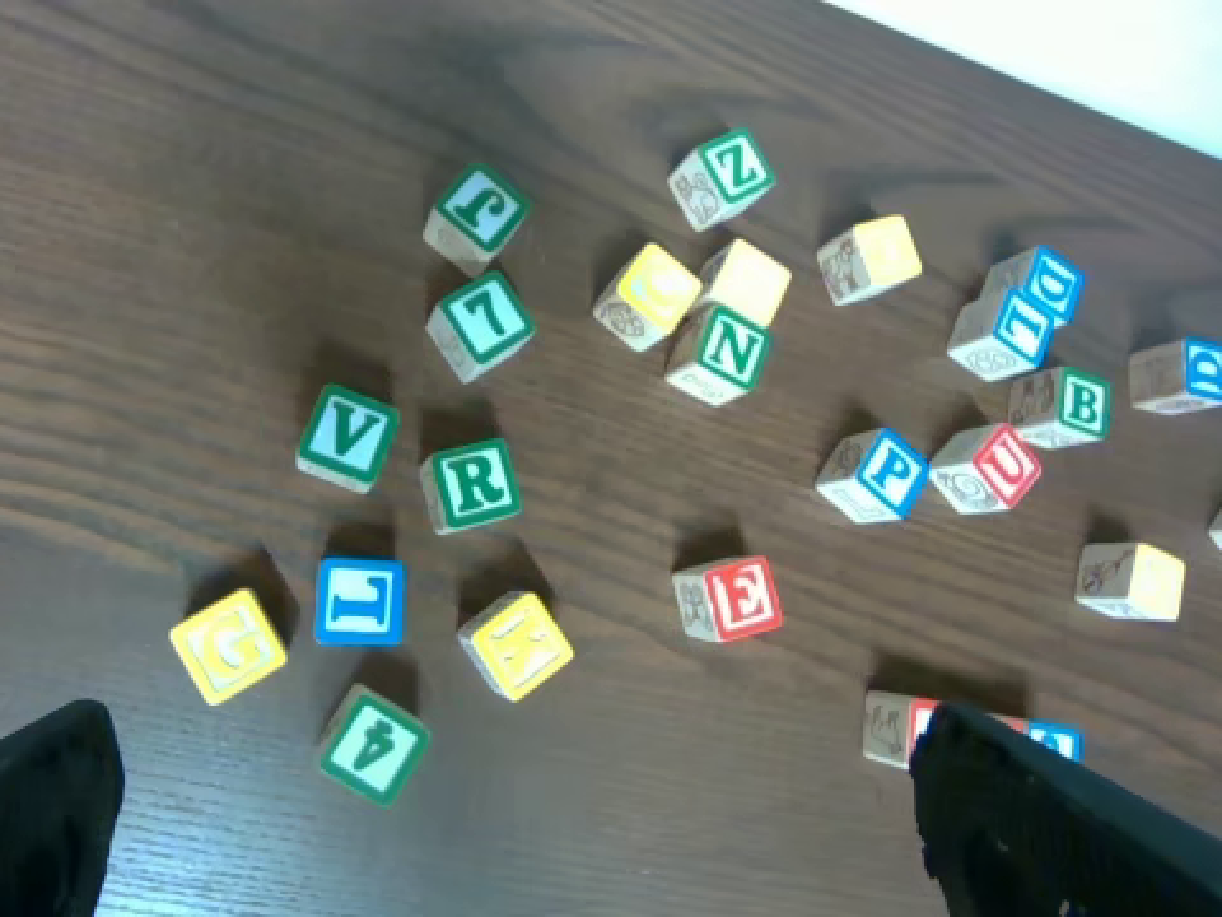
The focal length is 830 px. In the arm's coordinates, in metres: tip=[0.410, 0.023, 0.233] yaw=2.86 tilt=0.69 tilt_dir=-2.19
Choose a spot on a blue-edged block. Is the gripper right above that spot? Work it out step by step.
Blue-edged block: pixel (360, 584)
Spot straight below the gripper: (342, 653)
Error right in the image ≈ 0.002 m
Error up in the image ≈ 0.026 m
Image right, in the arm's axes = (cos(yaw), sin(yaw)) = (cos(2.86), sin(2.86)) = (-0.961, 0.278)
Image up, in the arm's axes = (-sin(yaw), cos(yaw)) = (-0.278, -0.961)
Move = error right × image right + error up × image up = 0.002 × (-0.961, 0.278) + 0.026 × (-0.278, -0.961) = (-0.009, -0.024) m
New position = tip + move = (0.410, 0.023) + (-0.009, -0.024) = (0.401, -0.001) m
Distance to move = √((-0.009)² + (-0.024)²) = 0.026 m
Lined up (within 0.02 m)? 0.026 ≥ 0.02, so no
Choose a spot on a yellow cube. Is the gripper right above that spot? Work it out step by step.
Yellow cube: pixel (642, 306)
Spot straight below the gripper: (342, 653)
Error right in the image ≈ 0.112 m
Error up in the image ≈ 0.142 m
Image right, in the arm's axes = (cos(yaw), sin(yaw)) = (cos(2.86), sin(2.86)) = (-0.961, 0.278)
Image up, in the arm's axes = (-sin(yaw), cos(yaw)) = (-0.278, -0.961)
Move = error right × image right + error up × image up = 0.112 × (-0.961, 0.278) + 0.142 × (-0.278, -0.961) = (-0.147, -0.105) m
New position = tip + move = (0.410, 0.023) + (-0.147, -0.105) = (0.263, -0.082) m
Distance to move = √((-0.147)² + (-0.105)²) = 0.181 m
Lined up (within 0.02 m)? 0.181 ≥ 0.02, so no
